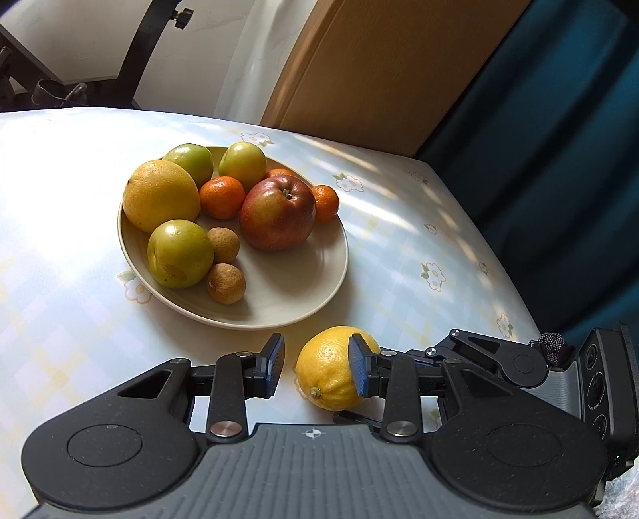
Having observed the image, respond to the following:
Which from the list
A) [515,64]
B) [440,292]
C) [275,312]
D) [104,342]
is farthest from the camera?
[515,64]

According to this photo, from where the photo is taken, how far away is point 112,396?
0.211 ft

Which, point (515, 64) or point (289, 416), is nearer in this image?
point (289, 416)

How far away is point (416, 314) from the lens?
295 mm

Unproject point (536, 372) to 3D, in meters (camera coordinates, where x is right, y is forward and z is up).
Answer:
(0.164, 0.166, -0.075)

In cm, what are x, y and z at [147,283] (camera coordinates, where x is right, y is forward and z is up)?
(-10.5, 16.7, -0.8)

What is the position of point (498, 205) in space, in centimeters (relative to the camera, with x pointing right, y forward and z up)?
(37.6, 51.7, 13.4)

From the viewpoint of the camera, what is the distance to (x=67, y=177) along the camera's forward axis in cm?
20.3

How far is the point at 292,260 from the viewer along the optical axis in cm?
26.0

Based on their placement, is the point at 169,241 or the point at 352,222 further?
the point at 352,222

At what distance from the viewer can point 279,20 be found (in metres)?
0.45

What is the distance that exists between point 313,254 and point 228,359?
0.18 meters

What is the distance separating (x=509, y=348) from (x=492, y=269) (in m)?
0.30

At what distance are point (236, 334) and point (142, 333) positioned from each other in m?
0.07

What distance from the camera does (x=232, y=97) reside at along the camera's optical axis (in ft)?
2.34

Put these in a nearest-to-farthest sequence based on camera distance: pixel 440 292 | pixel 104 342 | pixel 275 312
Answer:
1. pixel 104 342
2. pixel 275 312
3. pixel 440 292

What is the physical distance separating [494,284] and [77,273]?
1.715 ft

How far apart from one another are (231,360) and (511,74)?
0.66 m

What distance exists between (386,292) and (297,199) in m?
0.14

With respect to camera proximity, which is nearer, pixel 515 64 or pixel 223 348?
pixel 223 348

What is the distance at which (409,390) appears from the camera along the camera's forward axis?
0.251ft

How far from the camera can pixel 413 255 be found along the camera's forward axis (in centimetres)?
35.3

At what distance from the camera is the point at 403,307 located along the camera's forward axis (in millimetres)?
293
